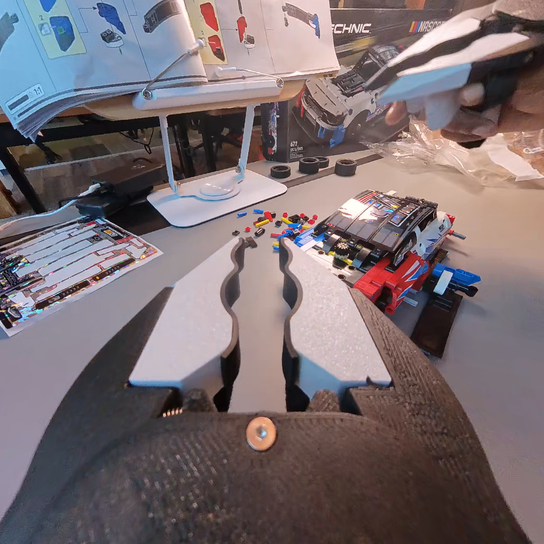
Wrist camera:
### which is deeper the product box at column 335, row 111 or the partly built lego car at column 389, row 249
the product box

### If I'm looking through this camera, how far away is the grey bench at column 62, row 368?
approximately 19.9 cm

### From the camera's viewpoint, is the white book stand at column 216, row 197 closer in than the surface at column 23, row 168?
yep

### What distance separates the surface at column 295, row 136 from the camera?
approximately 55.4 cm

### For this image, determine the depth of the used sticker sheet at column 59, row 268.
approximately 28.7 cm

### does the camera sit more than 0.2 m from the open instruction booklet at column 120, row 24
yep

